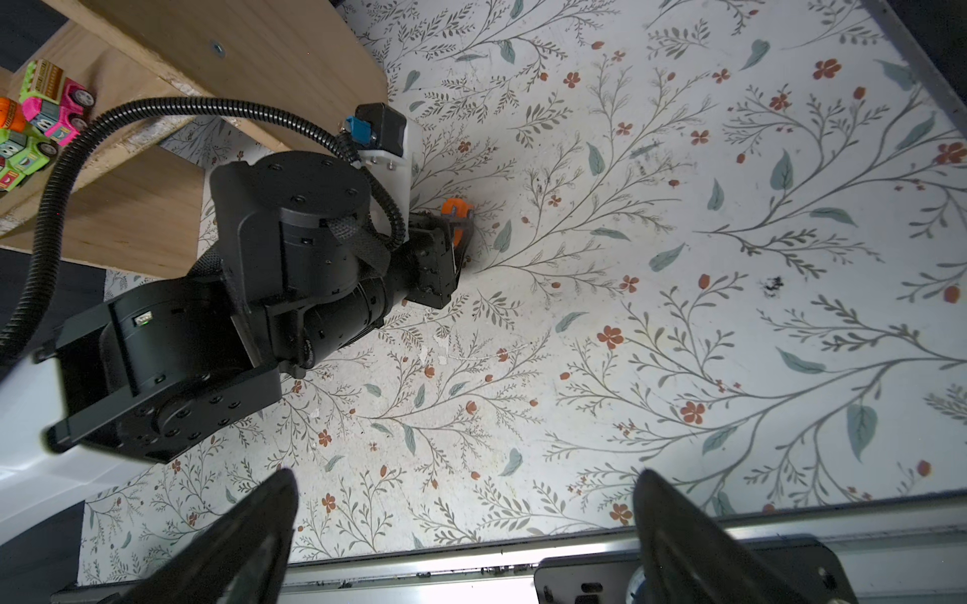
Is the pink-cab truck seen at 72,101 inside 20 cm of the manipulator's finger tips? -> no
